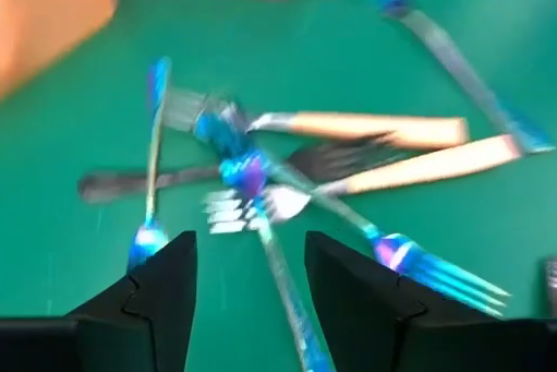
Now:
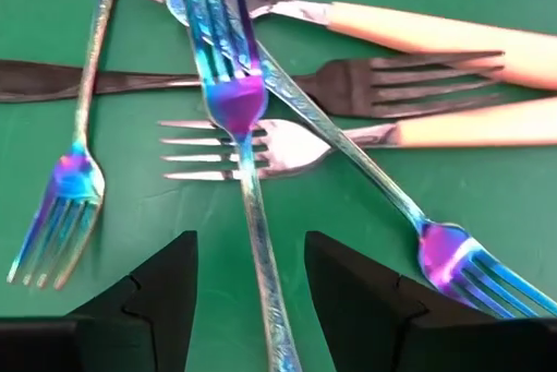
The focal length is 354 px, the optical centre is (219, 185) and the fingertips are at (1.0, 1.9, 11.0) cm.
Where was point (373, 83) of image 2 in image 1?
[325, 158]
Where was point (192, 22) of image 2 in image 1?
[211, 136]
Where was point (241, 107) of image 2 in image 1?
[250, 180]
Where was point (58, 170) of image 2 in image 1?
[136, 239]
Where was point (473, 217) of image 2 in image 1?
[409, 231]
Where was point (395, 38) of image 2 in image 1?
[331, 132]
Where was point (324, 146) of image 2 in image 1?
[306, 198]
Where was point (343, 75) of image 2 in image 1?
[306, 157]
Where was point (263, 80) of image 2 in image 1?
[261, 162]
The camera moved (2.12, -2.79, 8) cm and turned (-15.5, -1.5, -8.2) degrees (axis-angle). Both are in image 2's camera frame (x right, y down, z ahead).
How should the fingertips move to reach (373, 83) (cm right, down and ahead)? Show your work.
In image 1: (325, 158)
Lens distortion: small
Without the rotation = (325, 158) rotated by (15.5, 1.5, 8.2) degrees = (351, 74)
Parallax in x = 351 - 373 = -22 px
Pixels from centre = 351 - 219 = 132 px
Depth = (focal length * move right - pixels from centre * move ahead) / parallax = (354 * 2.12 - 132 * 8) / (-22) = (750.48 - 1056) / (-22) = -305.52 / (-22) = 13.9 cm
Right of the camera = (x - centre x) * depth / focal length = (373 - 219) * 13.9 / 354 = 6.0 cm
Down from the camera = (y - centre y) * depth / focal length = (83 - 185) * 13.9 / 354 = -4.0 cm
From the fingertips = (right, down, depth) - fingertips = (6.0, -4.0, 13.9) - (1.0, 1.9, 11.0) = (5.0, -5.9, 2.9) cm
If I closed now, would that point be between the fingertips? no
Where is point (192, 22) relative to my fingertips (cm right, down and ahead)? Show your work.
In image 1: (211, 136)
Lens distortion: small
Without the rotation = (211, 136) rotated by (15.5, 1.5, 8.2) degrees = (235, 32)
Parallax in x = 235 - 192 = 43 px
Pixels from centre = 235 - 219 = 16 px
Depth = (focal length * move right - pixels from centre * move ahead) / parallax = (354 * 2.12 - 16 * 8) / 43 = (750.48 - 128) / 43 = 622.48 / 43 = 14.5 cm
Right of the camera = (x - centre x) * depth / focal length = (192 - 219) * 14.5 / 354 = -1.1 cm
Down from the camera = (y - centre y) * depth / focal length = (22 - 185) * 14.5 / 354 = -6.7 cm
From the fingertips = (right, down, depth) - fingertips = (-1.1, -6.7, 14.5) - (1.0, 1.9, 11.0) = (-2.1, -8.6, 3.5) cm
If I closed now, would that point be between the fingertips? no
